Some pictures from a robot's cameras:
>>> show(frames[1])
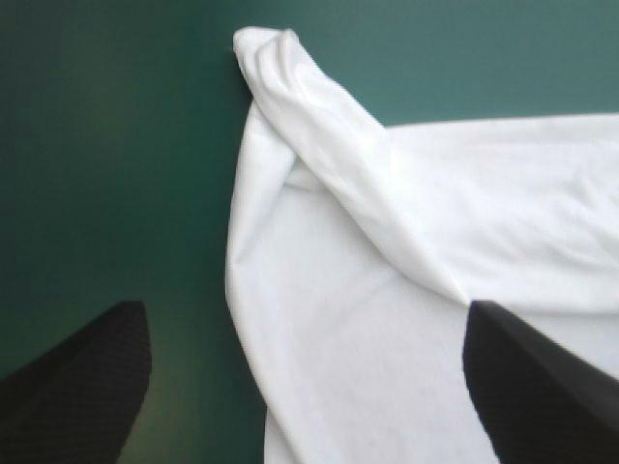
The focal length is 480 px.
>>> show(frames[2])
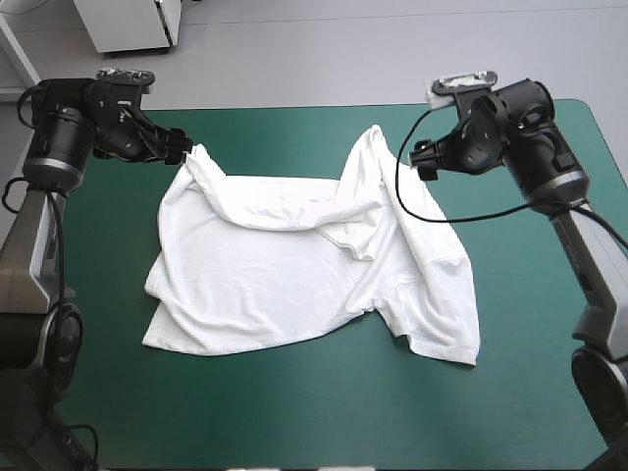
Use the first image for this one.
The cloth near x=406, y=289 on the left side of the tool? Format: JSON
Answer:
{"result": false}
